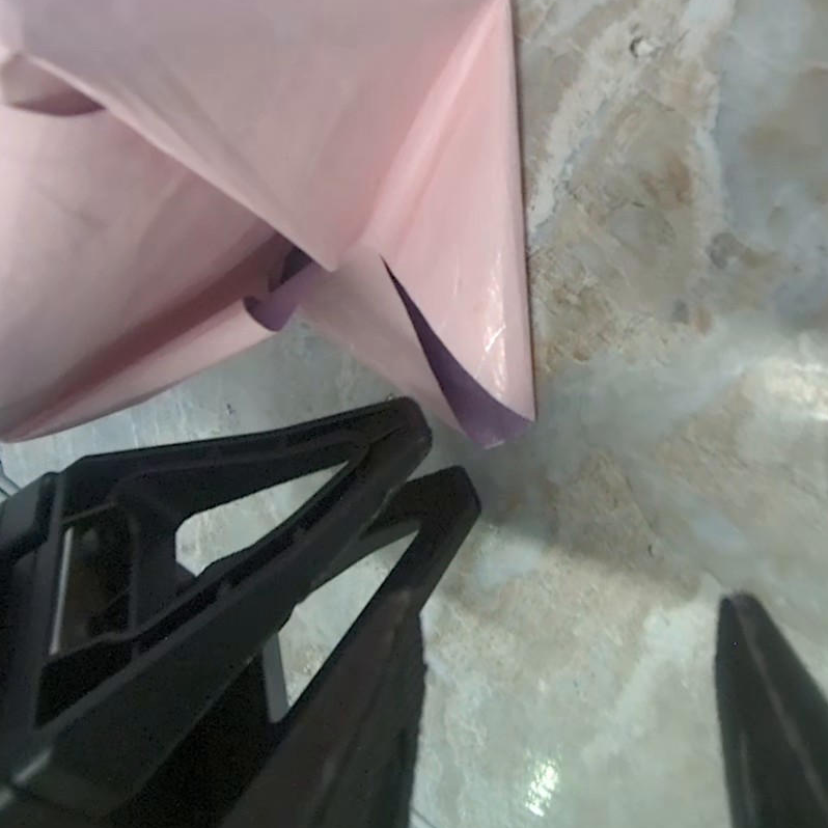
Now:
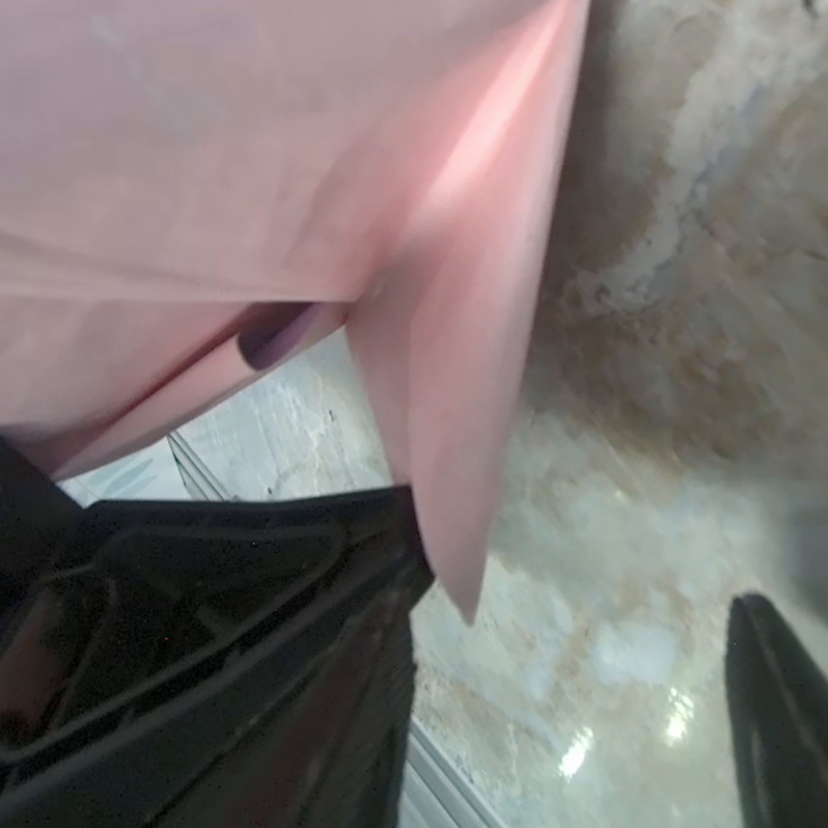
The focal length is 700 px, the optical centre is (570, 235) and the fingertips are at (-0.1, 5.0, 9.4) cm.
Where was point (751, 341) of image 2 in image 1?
[600, 270]
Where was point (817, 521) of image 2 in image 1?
[642, 391]
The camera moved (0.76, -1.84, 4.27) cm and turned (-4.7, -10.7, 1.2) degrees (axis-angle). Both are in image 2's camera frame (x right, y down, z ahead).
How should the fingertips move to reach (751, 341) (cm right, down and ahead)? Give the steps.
Same point in image 1: (600, 270)
Lens distortion: small
Without the rotation = (600, 270) rotated by (4.7, 10.7, -1.2) degrees = (734, 210)
Disparity in y = 210 - 341 = -131 px
Pixels from centre = 210 - 235 = -25 px
Depth = (focal length * move down - pixels from centre * move ahead) / disparity = (700 * (-1.84) - (-25) * 4.27) / (-131) = (-1288 - (-106.75)) / (-131) = -1181.25 / (-131) = 9.0 cm
Right of the camera = (x - centre x) * depth / focal length = (751 - 570) * 9.0 / 700 = 2.3 cm
Down from the camera = (y - centre y) * depth / focal length = (341 - 235) * 9.0 / 700 = 1.4 cm
Offset = (right, down, depth) - fingertips = (2.3, 1.4, 9.0) - (-0.1, 5.0, 9.4) = (2.4, -3.6, -0.4) cm
Between the fingers? no
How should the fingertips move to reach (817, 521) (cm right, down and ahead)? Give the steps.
Same point in image 1: (642, 391)
Lens distortion: small
Without the rotation = (642, 391) rotated by (4.7, 10.7, -1.2) degrees = (779, 333)
Disparity in y = 333 - 521 = -188 px
Pixels from centre = 333 - 235 = 98 px
Depth = (focal length * move down - pixels from centre * move ahead) / disparity = (700 * (-1.84) - 98 * 4.27) / (-188) = (-1288 - 418.46) / (-188) = -1706.46 / (-188) = 9.1 cm
Right of the camera: about 3.2 cm
Down from the camera: about 3.5 cm
Offset = (right, down, depth) - fingertips = (3.2, 3.5, 9.1) - (-0.1, 5.0, 9.4) = (3.3, -1.5, -0.3) cm
Between the fingers? maybe
